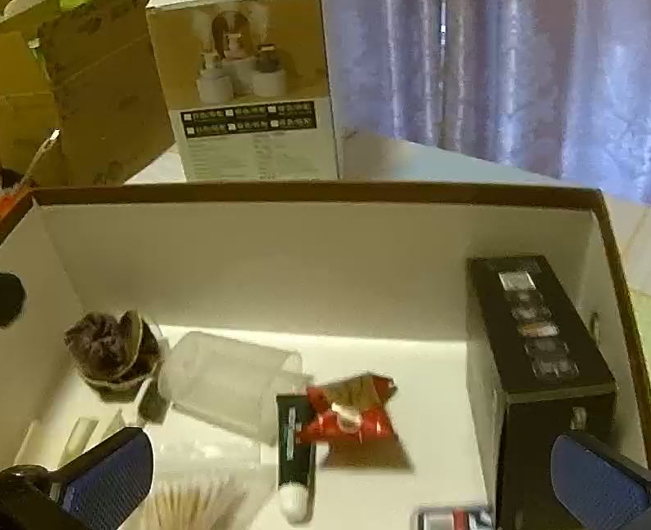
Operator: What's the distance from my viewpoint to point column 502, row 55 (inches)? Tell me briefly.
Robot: Seen from the camera, point column 502, row 55 lies at a depth of 50.7 inches.
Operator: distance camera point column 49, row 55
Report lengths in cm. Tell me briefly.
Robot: From the viewpoint of this photo, point column 49, row 55 is 98.1 centimeters away.
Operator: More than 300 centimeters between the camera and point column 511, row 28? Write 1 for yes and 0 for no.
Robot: 0
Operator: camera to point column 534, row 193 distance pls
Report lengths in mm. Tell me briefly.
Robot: The z-distance from the camera to point column 534, row 193 is 293 millimeters.
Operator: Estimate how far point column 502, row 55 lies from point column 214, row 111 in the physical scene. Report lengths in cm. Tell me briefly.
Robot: The 3D distance between point column 214, row 111 and point column 502, row 55 comes to 101.3 centimeters.
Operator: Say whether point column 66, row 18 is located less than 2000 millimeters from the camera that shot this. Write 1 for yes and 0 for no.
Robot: 1
